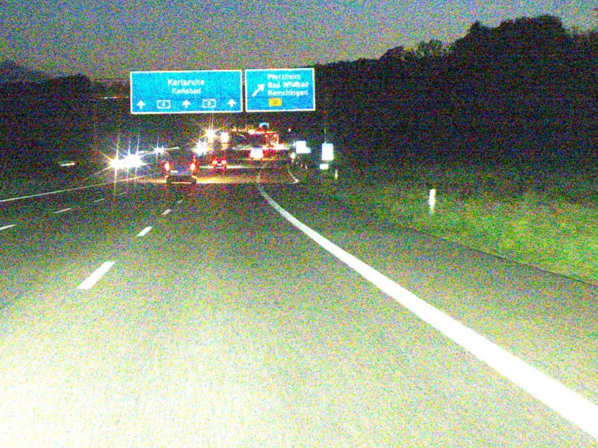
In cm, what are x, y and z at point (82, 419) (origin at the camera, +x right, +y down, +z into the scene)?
(-131, 118, 1141)

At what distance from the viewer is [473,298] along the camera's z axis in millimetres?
22536

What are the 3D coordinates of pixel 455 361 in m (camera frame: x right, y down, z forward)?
(1.25, 1.09, 15.17)

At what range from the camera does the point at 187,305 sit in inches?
811

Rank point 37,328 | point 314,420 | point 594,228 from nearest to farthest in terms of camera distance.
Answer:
point 314,420 < point 37,328 < point 594,228

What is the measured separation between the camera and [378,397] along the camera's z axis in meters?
12.8

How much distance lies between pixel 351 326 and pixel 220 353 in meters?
3.22

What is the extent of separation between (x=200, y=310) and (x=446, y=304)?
3.18m

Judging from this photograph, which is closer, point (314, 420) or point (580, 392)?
point (314, 420)

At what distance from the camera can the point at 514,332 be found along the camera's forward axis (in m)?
17.8

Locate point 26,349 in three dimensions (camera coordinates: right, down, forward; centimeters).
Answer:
(-226, 104, 1558)

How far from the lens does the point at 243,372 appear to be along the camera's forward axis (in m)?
14.1

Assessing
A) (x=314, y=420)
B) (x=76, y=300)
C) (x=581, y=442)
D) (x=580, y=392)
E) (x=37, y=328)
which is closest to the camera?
(x=581, y=442)

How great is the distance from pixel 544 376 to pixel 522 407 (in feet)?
5.97

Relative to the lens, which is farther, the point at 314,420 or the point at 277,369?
the point at 277,369

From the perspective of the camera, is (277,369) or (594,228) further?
(594,228)

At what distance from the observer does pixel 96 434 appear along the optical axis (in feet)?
35.2

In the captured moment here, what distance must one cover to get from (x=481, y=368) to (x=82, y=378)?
3181 mm

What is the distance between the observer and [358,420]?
11.4 metres

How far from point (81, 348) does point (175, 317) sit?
10.6 ft

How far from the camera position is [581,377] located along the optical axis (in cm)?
1408

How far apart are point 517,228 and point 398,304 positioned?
56.9 ft

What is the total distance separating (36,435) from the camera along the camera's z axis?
10653 mm
